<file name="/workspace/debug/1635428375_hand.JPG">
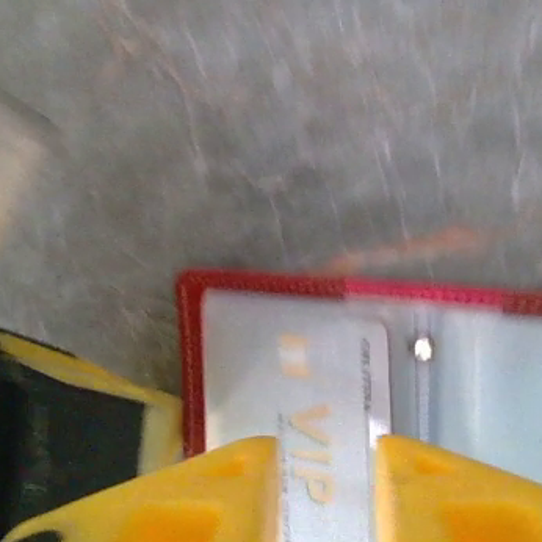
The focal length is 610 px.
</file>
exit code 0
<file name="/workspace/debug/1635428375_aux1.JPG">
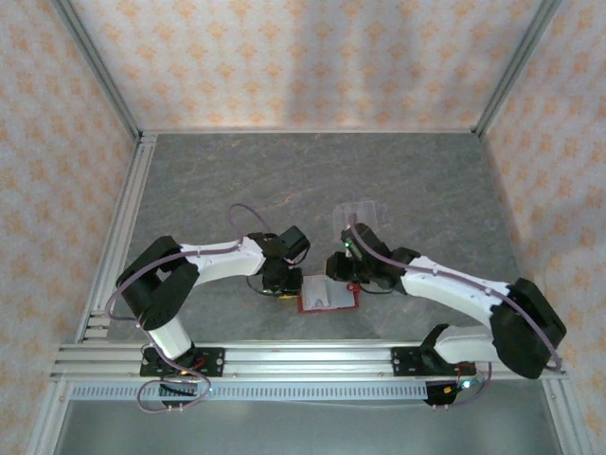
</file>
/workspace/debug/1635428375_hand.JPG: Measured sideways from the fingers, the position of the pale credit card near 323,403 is 0.1 cm left.
